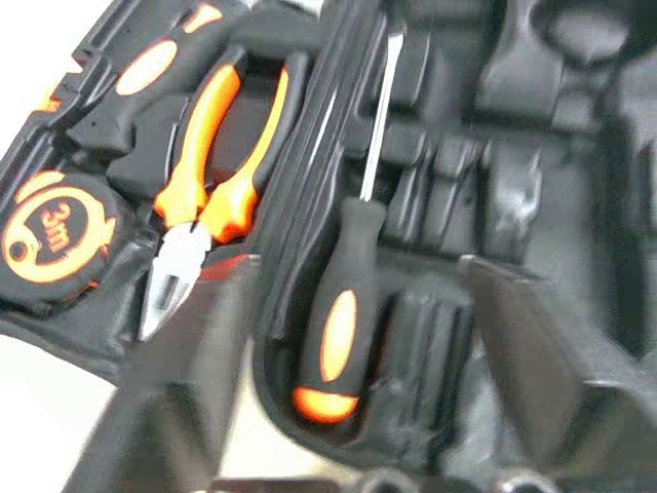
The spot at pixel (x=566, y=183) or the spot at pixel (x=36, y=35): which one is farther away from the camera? The spot at pixel (x=36, y=35)
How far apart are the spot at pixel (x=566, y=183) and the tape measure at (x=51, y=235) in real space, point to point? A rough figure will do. Roughly 8 inches
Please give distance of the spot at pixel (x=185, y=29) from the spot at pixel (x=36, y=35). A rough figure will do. Roughly 5 inches
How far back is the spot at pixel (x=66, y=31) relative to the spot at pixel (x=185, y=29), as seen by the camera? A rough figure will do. Roughly 2 inches
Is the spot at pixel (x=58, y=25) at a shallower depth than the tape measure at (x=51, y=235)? No
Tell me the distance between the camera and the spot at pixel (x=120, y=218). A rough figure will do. Roughly 6 inches
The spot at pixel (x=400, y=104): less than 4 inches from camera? No
